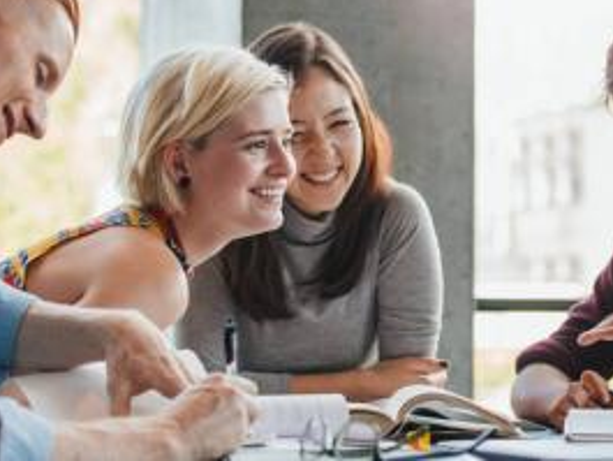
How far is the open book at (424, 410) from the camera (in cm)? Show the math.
Endpoints: (352, 416), (504, 416)
Actual size ≈ 22.5 cm
Size in pixels = 504 - 352 = 152 px
Focal length ≈ 1590 px
Distance from the camera = focal length × actual size / size in pixels = 1590 × 22.5 / 152 = 235.4 cm
